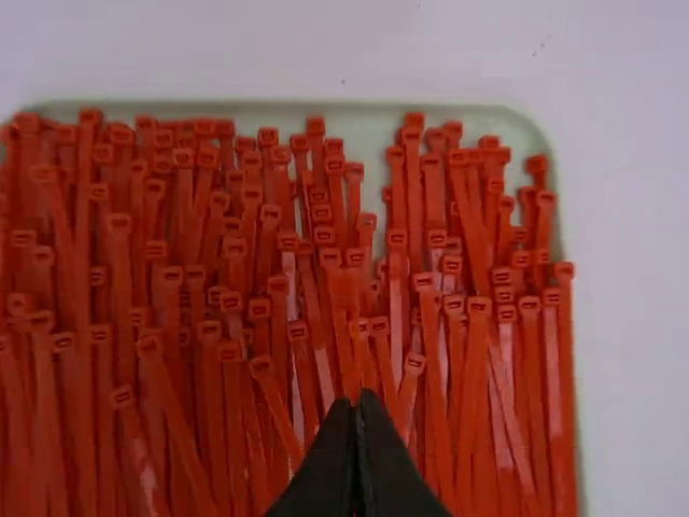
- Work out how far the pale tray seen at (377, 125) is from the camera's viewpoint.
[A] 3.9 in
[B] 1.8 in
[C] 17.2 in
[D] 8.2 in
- D
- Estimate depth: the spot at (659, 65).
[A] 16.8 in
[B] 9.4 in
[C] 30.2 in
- B
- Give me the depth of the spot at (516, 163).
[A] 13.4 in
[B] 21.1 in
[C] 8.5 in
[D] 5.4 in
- C
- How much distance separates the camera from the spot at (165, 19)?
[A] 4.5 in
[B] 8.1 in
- B
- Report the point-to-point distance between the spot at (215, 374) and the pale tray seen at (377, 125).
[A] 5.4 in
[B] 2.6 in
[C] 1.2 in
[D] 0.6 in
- A
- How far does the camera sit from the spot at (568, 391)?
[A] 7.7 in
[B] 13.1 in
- A
